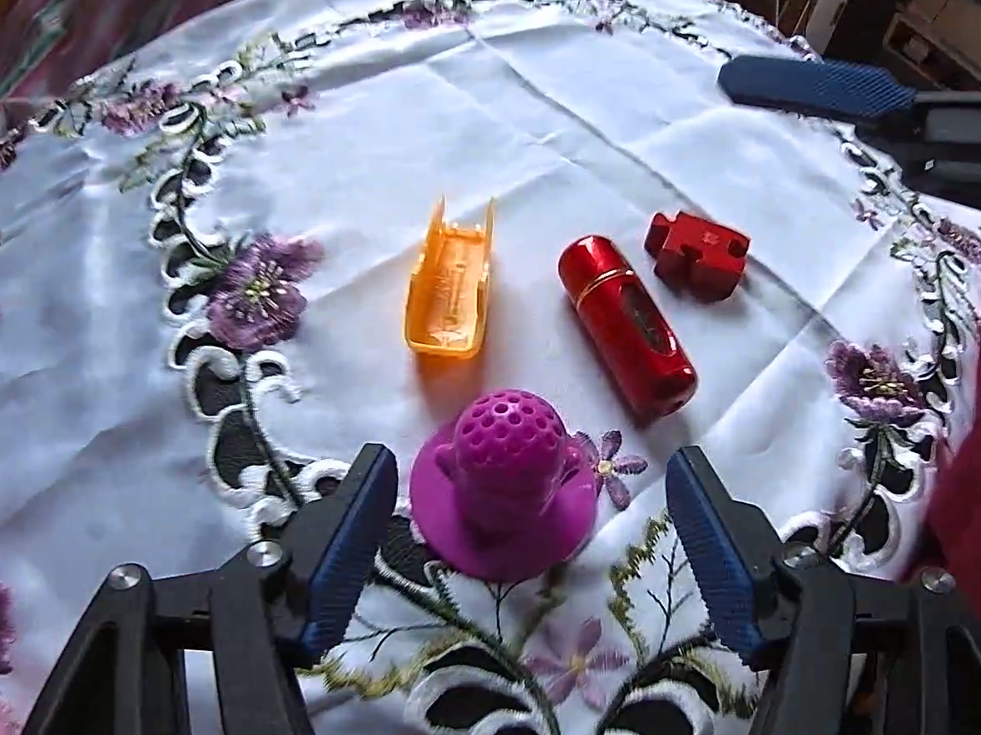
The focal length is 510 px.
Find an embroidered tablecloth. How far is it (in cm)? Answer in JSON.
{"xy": [601, 125], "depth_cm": 28.5}
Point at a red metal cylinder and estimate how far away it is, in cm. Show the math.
Pixel: (628, 323)
Opposite edges: (591, 346), (657, 308)
Span in pixels = sqrt((657 - 591)^2 + (346 - 308)^2) = 76 px
Physical span: about 2.7 cm
Distance = focal length * physical span / span in pixels = 510 * 2.7 / 76 = 18.1 cm
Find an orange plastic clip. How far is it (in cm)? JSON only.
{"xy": [450, 287], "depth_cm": 18.3}
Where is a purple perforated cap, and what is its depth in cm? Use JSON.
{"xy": [502, 496], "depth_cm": 11.8}
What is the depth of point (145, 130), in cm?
23.6
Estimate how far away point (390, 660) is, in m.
0.113
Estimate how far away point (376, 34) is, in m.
0.324
